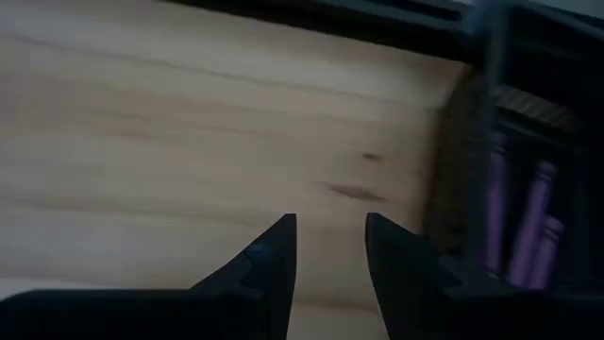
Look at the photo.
camera-to-point at (218, 198) distance (cm):
13.5
the point at (135, 209) depth from viewpoint (cm):
12.8
depth to the point at (274, 318) (cm):
6.5
the point at (179, 49) depth (from camera) (cm):
15.0
farther object (the point at (255, 277) | the point at (577, 258)):
point at (577, 258)
